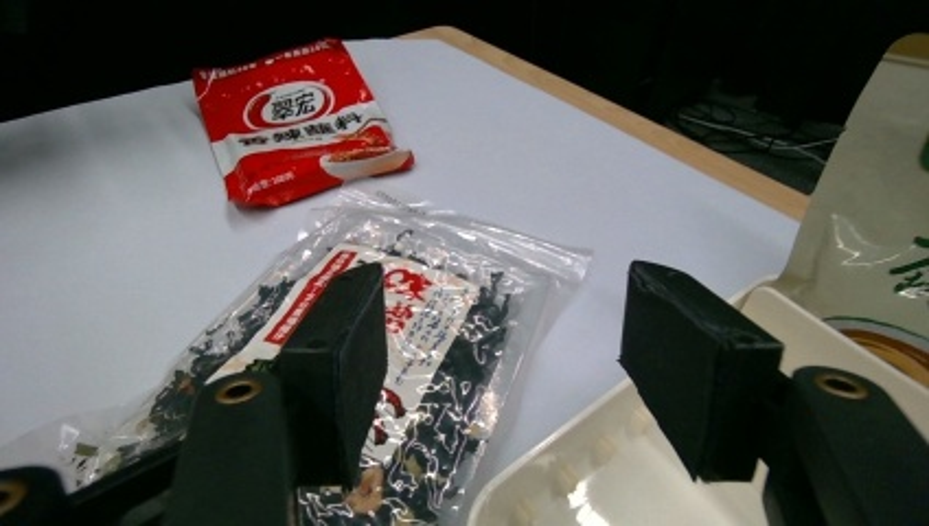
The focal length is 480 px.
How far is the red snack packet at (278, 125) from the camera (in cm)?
43.9
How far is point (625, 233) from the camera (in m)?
0.354
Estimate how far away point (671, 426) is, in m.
0.081
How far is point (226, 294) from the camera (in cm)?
30.3
